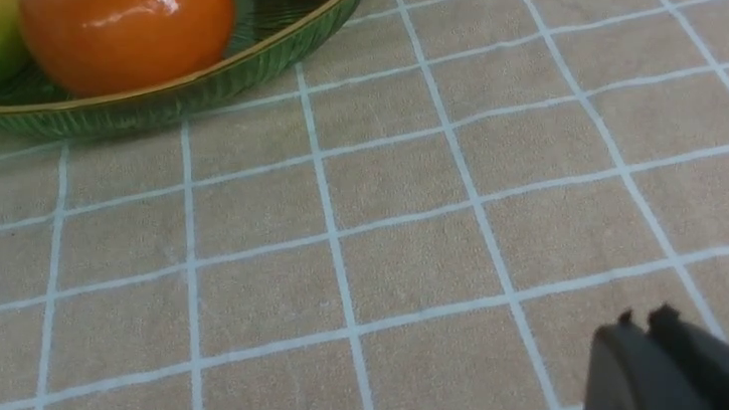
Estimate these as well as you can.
Prompt: Along the viewing direction, how far away is the point at <104, 136>?
Response: 35.5 centimetres

Prompt: Depth to the point at <664, 373>, please.
Response: 9.1 centimetres

Prompt: Depth to the point at <382, 105>, please.
Response: 34.6 centimetres

Prompt: Report the depth value at the point at <188, 238>.
Response: 31.1 centimetres

Prompt: The point at <140, 42> — depth?
Response: 32.1 centimetres

